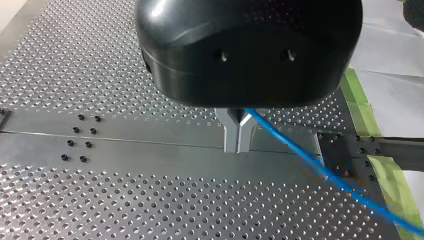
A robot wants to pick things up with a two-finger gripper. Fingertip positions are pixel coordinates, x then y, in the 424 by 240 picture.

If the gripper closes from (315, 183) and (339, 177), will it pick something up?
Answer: Yes

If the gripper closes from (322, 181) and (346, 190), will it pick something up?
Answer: No

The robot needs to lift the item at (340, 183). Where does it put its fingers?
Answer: [[324, 194], [341, 174]]

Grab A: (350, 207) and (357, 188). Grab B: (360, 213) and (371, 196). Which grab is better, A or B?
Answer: B

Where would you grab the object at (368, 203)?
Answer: [[363, 215], [370, 196]]

